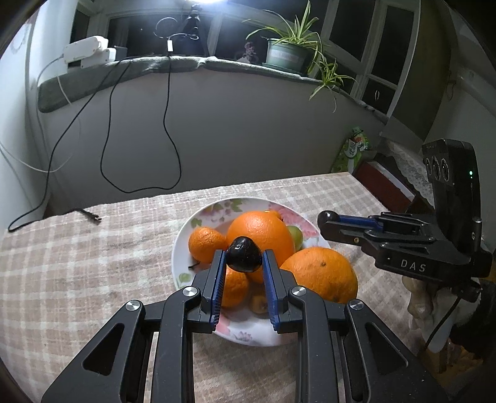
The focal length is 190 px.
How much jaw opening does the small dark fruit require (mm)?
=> 24
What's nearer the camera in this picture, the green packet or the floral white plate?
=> floral white plate
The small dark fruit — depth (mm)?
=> 117
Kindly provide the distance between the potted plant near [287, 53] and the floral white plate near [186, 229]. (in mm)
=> 611
